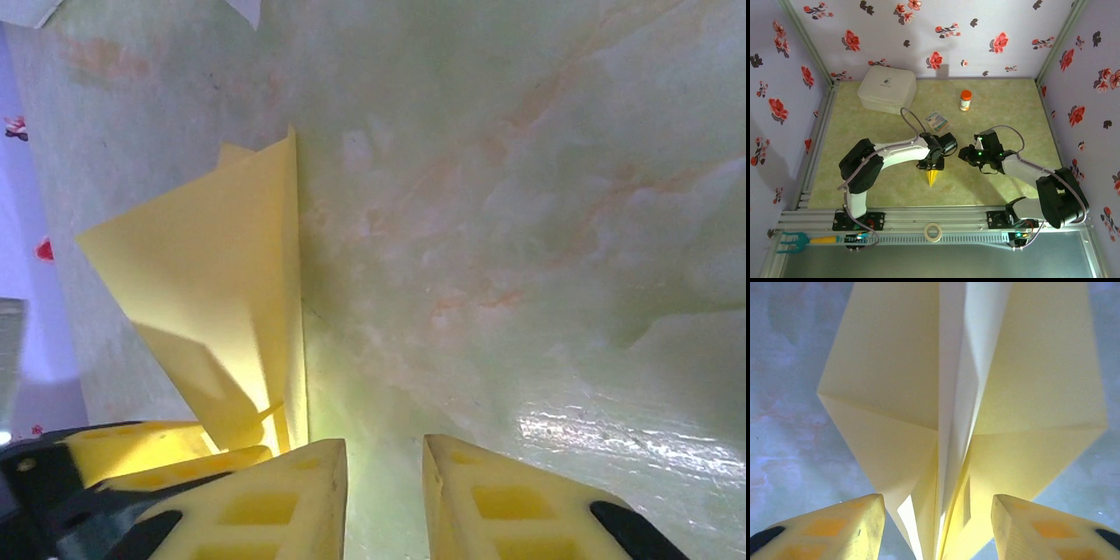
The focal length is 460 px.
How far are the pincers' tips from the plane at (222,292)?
111 mm.
